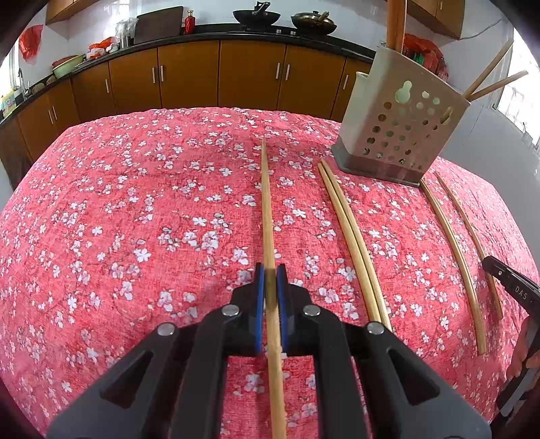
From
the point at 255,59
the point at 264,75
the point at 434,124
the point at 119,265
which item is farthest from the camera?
the point at 264,75

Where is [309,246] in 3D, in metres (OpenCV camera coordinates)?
(0.029, 0.019, 0.147)

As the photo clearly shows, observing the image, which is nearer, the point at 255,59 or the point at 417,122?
the point at 417,122

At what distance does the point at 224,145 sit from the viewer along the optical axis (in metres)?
0.217

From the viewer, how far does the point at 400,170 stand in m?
0.208

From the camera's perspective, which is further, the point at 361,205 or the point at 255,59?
the point at 255,59

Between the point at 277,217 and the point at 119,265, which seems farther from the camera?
the point at 277,217

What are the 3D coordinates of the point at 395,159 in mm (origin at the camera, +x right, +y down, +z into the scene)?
(143, -69, 197)

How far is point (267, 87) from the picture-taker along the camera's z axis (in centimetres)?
107.2

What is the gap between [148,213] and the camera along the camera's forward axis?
0.478 ft

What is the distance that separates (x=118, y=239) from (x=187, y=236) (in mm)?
57

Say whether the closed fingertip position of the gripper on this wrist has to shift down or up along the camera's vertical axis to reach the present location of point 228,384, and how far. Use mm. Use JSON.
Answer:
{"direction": "down", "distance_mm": 53}

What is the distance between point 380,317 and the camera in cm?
11.3

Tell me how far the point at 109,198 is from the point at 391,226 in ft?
0.871

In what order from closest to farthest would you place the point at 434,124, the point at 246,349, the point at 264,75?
the point at 246,349
the point at 434,124
the point at 264,75

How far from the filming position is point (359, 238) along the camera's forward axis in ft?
0.491

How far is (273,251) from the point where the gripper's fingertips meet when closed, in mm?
16

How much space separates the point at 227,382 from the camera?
0.084 meters

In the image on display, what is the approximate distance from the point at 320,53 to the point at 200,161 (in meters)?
1.214

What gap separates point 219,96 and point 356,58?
898 millimetres

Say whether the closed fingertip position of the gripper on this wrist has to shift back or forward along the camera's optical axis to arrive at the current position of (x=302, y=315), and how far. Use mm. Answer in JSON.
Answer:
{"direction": "back", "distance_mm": 55}

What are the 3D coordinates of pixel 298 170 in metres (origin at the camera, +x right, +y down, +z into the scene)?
(0.029, -0.050, 0.202)

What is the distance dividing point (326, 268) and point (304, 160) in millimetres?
125

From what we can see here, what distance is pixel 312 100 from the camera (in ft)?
3.780

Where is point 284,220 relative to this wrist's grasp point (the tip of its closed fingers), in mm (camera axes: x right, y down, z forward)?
(12, -35, 29)

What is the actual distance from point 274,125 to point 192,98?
1.135m

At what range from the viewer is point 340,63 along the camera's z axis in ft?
3.089
